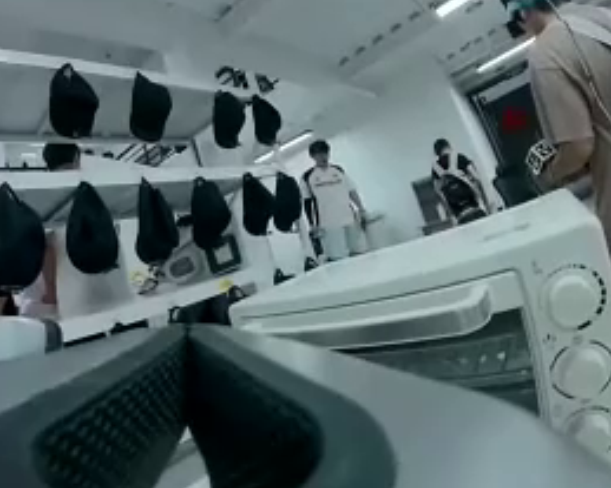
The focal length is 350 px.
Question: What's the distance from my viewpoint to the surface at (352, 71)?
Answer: 13.3 feet

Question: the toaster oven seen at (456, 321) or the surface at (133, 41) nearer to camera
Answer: the toaster oven seen at (456, 321)

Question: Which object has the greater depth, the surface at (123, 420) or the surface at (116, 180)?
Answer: the surface at (116, 180)

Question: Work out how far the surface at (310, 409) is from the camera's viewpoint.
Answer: 0.3 feet

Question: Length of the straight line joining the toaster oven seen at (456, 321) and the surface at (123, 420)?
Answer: 0.9 feet

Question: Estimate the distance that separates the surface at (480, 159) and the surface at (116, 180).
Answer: 15.3 feet

